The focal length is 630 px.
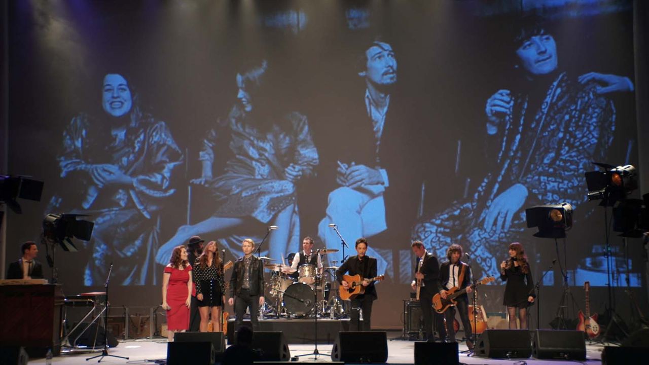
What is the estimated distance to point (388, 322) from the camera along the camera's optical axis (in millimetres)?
13711

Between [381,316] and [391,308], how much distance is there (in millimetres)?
290

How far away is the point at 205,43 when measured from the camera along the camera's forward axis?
14.4 metres

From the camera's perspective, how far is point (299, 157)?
1398 centimetres

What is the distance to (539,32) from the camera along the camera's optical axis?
13.8m

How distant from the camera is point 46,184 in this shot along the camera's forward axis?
1410 cm

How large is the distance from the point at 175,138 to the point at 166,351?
5197 mm

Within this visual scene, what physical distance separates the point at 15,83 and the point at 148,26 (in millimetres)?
3254

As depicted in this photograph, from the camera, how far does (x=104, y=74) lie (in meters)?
14.3

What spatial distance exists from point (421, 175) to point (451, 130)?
3.86 ft

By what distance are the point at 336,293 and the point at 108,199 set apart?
5.56 metres

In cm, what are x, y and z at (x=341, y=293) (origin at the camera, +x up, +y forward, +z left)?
(-174, 992, -28)

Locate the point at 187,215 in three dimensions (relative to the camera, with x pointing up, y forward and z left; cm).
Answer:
(-73, 1394, 302)

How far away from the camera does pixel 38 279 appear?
10.2 meters

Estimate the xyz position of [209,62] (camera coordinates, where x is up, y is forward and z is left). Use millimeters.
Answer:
(2716, 14281, 2613)

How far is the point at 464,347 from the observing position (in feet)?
36.5

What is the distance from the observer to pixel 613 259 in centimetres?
1321

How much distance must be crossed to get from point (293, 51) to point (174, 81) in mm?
2793
